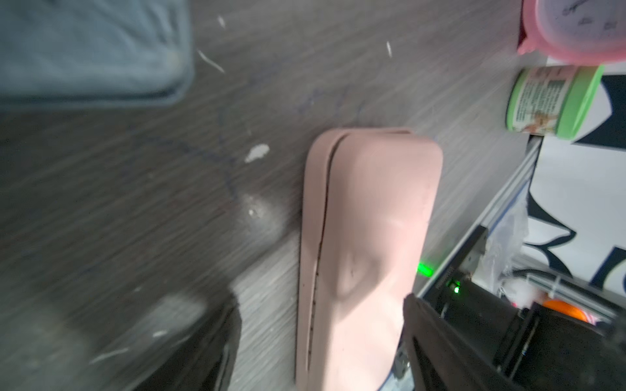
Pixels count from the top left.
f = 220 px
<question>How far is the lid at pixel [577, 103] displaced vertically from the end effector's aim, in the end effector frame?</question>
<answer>63 millimeters up</answer>
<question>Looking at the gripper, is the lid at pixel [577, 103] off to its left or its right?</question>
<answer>Right</answer>
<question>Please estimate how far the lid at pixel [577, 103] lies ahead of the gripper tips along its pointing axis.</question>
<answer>144 millimeters</answer>
